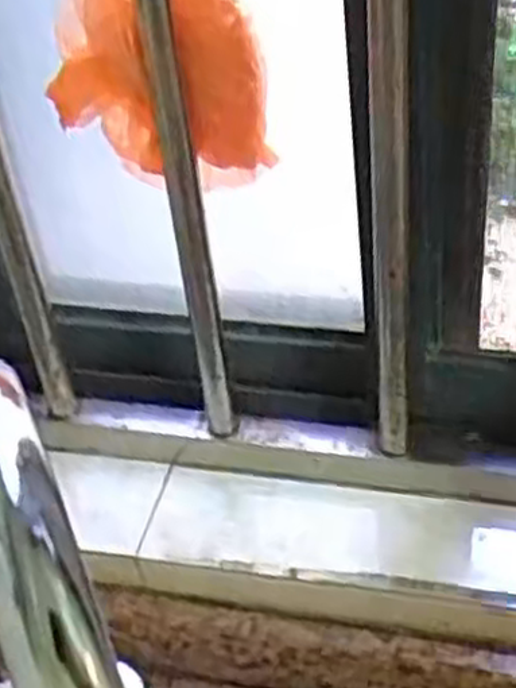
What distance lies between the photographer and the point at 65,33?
46.7 centimetres

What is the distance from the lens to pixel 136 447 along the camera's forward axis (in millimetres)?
595

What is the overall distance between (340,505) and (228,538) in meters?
0.071

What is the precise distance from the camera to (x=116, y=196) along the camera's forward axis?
1.930 feet

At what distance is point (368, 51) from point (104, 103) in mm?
126

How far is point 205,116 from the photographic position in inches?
18.08

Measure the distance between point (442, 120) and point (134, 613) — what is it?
1.007 ft

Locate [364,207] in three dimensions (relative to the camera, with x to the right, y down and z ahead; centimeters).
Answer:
(5.3, -6.7, 48.3)

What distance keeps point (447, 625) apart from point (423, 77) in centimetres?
27.8

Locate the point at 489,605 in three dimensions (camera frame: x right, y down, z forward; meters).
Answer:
(0.120, 0.135, 0.498)

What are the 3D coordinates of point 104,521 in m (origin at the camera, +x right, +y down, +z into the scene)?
(-0.087, 0.101, 0.568)

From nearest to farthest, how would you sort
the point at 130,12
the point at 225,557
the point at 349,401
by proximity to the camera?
the point at 130,12 < the point at 225,557 < the point at 349,401

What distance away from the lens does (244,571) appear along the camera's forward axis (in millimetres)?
530

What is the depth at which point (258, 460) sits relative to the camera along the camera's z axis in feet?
1.884

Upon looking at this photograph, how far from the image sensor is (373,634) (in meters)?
0.511

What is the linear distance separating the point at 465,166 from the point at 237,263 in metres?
0.157

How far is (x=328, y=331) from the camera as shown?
1.889 feet

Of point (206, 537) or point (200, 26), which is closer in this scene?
point (200, 26)

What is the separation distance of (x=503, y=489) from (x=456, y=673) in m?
0.106

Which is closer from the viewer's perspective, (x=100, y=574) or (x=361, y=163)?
(x=361, y=163)

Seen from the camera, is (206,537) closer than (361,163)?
No

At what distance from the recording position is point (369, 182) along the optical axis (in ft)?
1.516

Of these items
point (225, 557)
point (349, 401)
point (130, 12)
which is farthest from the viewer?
point (349, 401)
